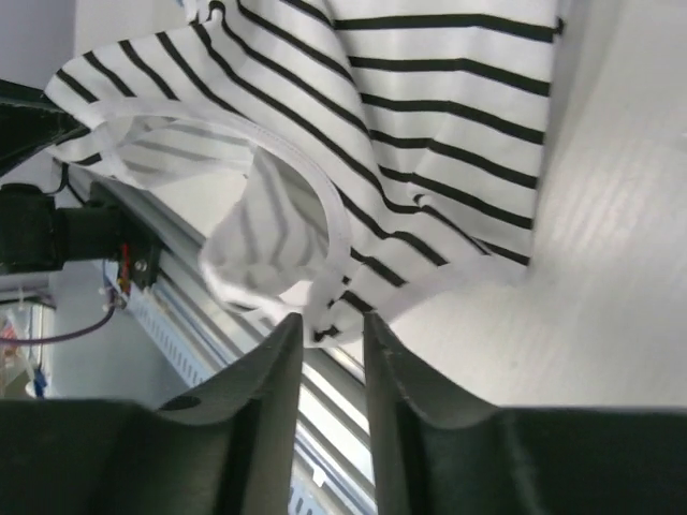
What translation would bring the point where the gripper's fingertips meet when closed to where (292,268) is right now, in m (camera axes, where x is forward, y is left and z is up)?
(0.099, 0.026, 0.016)

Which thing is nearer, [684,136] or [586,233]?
[684,136]

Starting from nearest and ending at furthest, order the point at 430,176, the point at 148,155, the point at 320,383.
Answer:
the point at 430,176, the point at 148,155, the point at 320,383

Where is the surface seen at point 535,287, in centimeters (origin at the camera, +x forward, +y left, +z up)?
(19.5, -8.9, -1.2)

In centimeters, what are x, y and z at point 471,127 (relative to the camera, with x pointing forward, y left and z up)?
(18.5, -5.7, 5.9)

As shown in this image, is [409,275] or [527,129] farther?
[409,275]

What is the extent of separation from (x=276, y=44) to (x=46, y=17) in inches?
22.73

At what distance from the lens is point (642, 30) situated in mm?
159

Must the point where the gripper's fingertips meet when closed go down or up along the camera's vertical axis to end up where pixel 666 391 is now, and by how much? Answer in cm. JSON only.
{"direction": "down", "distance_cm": 3.1}

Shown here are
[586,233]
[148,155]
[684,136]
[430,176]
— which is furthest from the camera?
[148,155]

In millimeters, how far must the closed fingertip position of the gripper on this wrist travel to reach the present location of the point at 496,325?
101

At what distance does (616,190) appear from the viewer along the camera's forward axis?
0.555 feet

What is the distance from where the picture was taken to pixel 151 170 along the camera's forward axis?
0.875 ft

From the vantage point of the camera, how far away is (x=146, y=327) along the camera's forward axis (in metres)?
0.492

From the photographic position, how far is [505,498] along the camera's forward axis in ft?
0.112

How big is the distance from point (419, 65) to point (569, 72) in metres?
0.065

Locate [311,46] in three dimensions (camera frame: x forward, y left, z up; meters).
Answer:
(0.228, 0.017, 0.117)

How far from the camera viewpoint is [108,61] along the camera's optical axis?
225mm

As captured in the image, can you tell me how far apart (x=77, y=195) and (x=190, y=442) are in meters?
0.685

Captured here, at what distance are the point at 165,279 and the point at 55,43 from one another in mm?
453

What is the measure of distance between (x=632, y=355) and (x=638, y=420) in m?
0.169

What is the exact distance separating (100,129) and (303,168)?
4.78 inches

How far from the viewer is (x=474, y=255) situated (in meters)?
0.199

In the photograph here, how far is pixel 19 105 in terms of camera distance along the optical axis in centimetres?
21.8

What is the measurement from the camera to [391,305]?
0.223 metres

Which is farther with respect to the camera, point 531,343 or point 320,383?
point 320,383

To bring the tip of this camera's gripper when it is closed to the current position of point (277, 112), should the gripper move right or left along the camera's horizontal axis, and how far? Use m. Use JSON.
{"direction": "left", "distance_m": 0.035}
